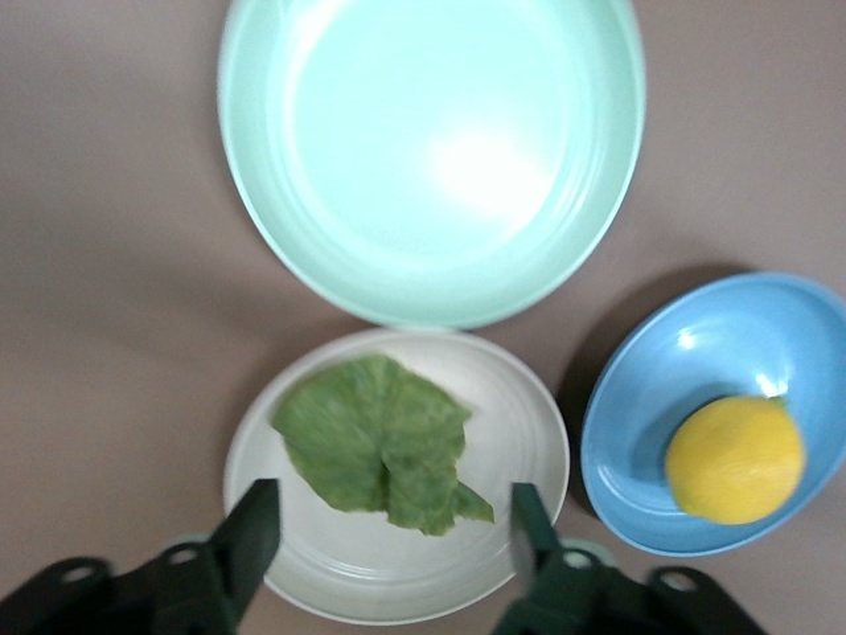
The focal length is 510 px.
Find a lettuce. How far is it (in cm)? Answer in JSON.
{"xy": [377, 443], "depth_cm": 28.5}
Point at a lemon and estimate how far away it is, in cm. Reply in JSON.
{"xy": [734, 458], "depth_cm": 29.4}
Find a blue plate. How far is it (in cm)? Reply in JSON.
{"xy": [635, 423], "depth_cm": 32.8}
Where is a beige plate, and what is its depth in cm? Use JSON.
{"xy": [522, 423], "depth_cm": 30.8}
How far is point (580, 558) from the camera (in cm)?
11.0
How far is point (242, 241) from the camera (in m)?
0.263
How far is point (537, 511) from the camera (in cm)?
13.5
